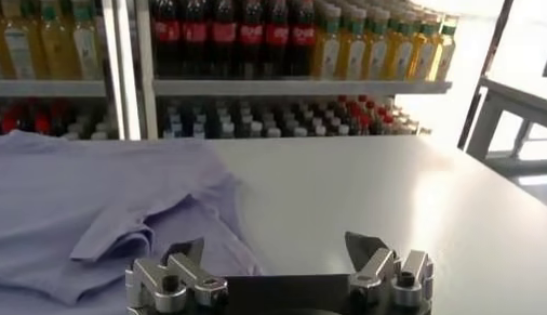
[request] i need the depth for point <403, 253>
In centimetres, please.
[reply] 29.2
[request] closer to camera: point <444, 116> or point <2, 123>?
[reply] point <2, 123>
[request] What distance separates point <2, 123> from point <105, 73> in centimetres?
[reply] 35.8
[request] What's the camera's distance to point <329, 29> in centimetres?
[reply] 96.5
